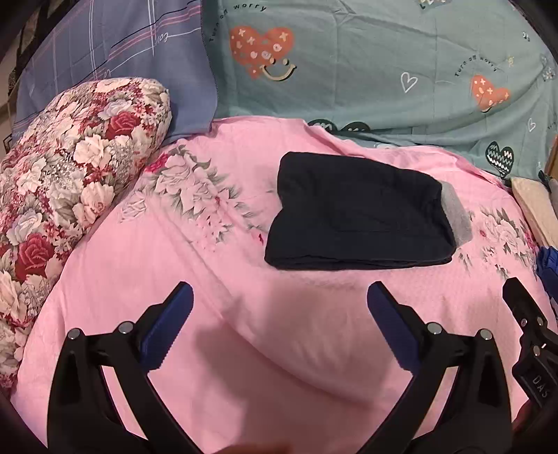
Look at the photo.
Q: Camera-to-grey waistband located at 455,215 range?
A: Somewhere near 8.0 inches.
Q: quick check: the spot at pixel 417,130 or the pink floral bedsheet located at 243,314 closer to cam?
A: Should be the pink floral bedsheet located at 243,314.
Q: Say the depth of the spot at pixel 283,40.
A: 13.1 inches, roughly.
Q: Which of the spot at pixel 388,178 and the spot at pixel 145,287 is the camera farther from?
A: The spot at pixel 388,178, it's more distant.
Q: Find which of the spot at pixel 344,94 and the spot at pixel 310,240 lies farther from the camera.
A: It's the spot at pixel 344,94.
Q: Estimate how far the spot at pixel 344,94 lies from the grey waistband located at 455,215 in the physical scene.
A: approx 13.8 inches
